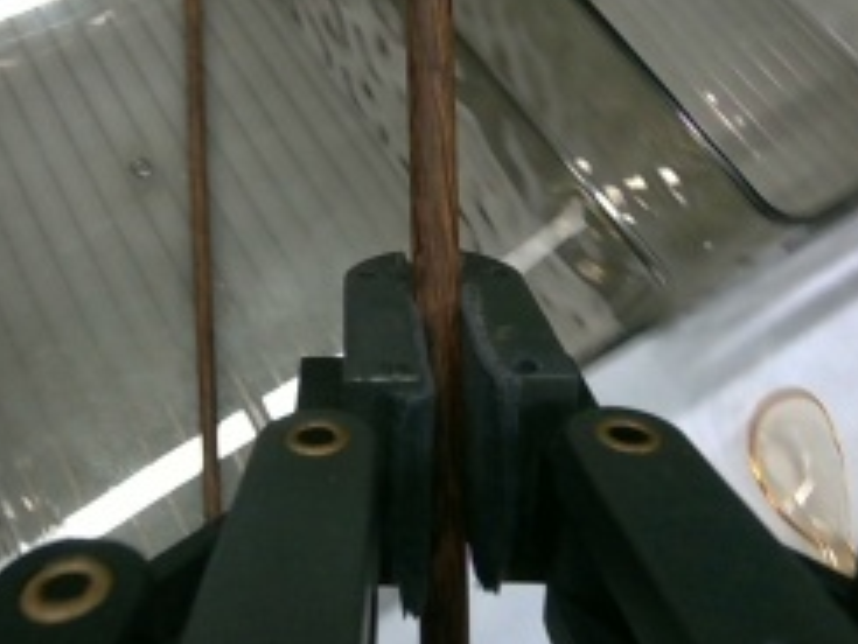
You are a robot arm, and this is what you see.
**Question:** What's the end-to-end length of the translucent amber spoon? Give it in cm. Roughly is fine. Number only.
**Answer:** 4

